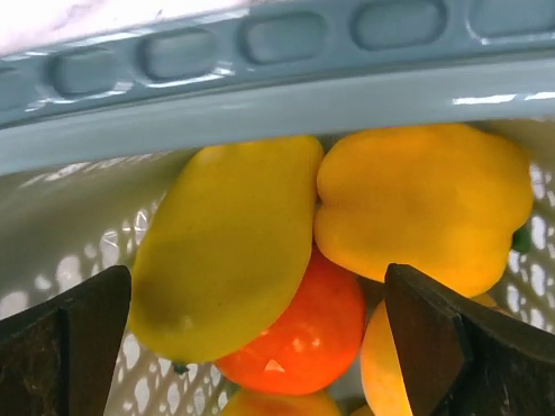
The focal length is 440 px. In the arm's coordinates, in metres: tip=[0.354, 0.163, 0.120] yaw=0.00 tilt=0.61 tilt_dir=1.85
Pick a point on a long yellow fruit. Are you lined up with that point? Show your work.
Long yellow fruit: pixel (225, 245)
Where the gripper would land if it went straight down: (257, 273)
Gap right in the picture ≈ -0.010 m
Gap up in the picture ≈ 0.011 m
Picture right, in the arm's axes = (cos(yaw), sin(yaw)) = (cos(0.00), sin(0.00)) = (1.000, 0.000)
Picture up, in the arm's axes = (-sin(yaw), cos(yaw)) = (0.000, 1.000)
Move = gap right · picture right + gap up · picture up = -0.010 · (1.000, 0.000) + 0.011 · (0.000, 1.000) = (-0.010, 0.011) m
New position = tip + move = (0.354, 0.163) + (-0.010, 0.011) = (0.344, 0.174) m
Distance to move = √((-0.010)² + 0.011²) = 0.015 m
Lined up (within 0.02 m)? 0.015 < 0.02, so yes
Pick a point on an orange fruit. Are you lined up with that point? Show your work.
Orange fruit: pixel (298, 335)
Where the gripper would land if it went straight down: (257, 273)
Gap right in the picture ≈ 0.011 m
Gap up in the picture ≈ -0.037 m
Picture right, in the arm's axes = (cos(yaw), sin(yaw)) = (cos(0.00), sin(0.00)) = (1.000, 0.000)
Picture up, in the arm's axes = (-sin(yaw), cos(yaw)) = (0.000, 1.000)
Move = gap right · picture right + gap up · picture up = 0.011 · (1.000, 0.000) + (-0.037) · (0.000, 1.000) = (0.011, -0.037) m
New position = tip + move = (0.354, 0.163) + (0.011, -0.037) = (0.365, 0.126) m
Distance to move = √(0.011² + (-0.037)²) = 0.039 m
Lined up (within 0.02 m)? 0.039 ≥ 0.02, so no
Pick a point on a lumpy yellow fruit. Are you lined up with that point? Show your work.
Lumpy yellow fruit: pixel (427, 206)
Where the gripper would land if it went straight down: (257, 273)
Gap right in the picture ≈ 0.057 m
Gap up in the picture ≈ 0.019 m
Picture right, in the arm's axes = (cos(yaw), sin(yaw)) = (cos(0.00), sin(0.00)) = (1.000, 0.000)
Picture up, in the arm's axes = (-sin(yaw), cos(yaw)) = (0.000, 1.000)
Move = gap right · picture right + gap up · picture up = 0.057 · (1.000, 0.000) + 0.019 · (0.000, 1.000) = (0.057, 0.019) m
New position = tip + move = (0.354, 0.163) + (0.057, 0.019) = (0.411, 0.182) m
Distance to move = √(0.057² + 0.019²) = 0.060 m
Lined up (within 0.02 m)? 0.060 ≥ 0.02, so no
